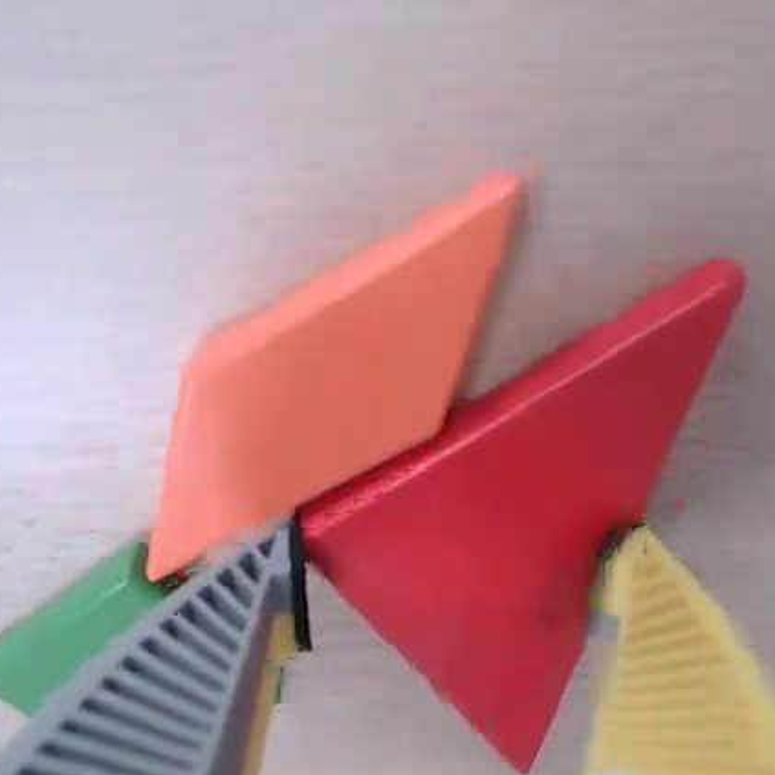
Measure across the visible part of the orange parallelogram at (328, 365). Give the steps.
Real size ≈ 2.5 cm
Edge pixels: (289, 295), (382, 460)
Size in the image = √((382 - 289)² + (460 - 295)²) = 189 px
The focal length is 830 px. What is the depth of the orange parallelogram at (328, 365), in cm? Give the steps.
Depth = focal length · real size / size in the image = 830 · 2.5 / 189 = 11.0 cm
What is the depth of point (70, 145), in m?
0.10
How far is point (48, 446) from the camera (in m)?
0.12
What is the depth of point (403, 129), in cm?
9.4
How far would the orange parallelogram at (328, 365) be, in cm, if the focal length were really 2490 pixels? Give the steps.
Depth = focal length · real size / size in the image = 2490 · 2.5 / 189 = 32.9 cm
